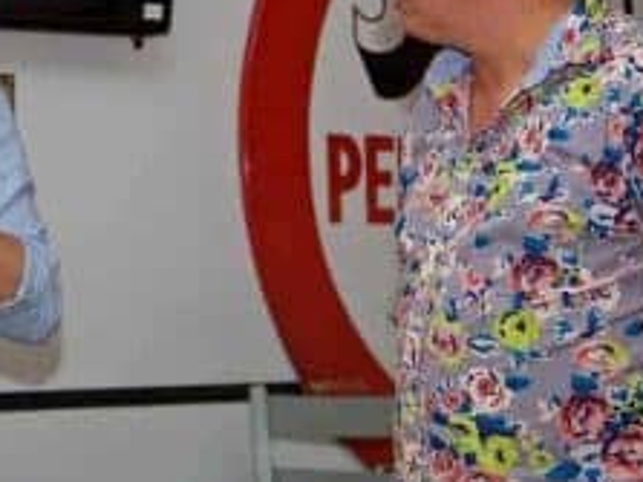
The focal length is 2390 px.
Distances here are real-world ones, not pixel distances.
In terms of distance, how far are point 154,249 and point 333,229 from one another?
17.4 inches

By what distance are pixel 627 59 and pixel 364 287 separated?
8.34 ft

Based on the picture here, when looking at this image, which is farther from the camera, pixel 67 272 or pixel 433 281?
pixel 67 272

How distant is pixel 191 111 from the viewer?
477 centimetres

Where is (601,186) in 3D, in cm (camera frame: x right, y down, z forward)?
(29, -6, 249)

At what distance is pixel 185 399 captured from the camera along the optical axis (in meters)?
4.77

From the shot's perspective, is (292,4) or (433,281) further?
(292,4)

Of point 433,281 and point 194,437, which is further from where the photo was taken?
point 194,437

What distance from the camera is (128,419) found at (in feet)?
15.3

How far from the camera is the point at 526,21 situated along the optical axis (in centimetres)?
260

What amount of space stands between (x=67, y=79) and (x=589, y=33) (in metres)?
2.17

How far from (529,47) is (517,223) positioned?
0.69 ft

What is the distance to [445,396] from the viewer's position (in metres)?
2.52

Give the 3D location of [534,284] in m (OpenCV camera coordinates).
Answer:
(0.22, 0.04, 2.49)

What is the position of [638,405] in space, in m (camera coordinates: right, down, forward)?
(0.32, 0.17, 2.49)

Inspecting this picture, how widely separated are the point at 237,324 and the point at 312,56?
0.58 m

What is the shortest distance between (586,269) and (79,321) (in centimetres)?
225

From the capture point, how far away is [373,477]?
4.60m

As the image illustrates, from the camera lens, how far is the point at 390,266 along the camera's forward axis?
5081mm

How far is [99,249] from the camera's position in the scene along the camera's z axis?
4642 millimetres

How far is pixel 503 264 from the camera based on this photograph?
8.21 ft
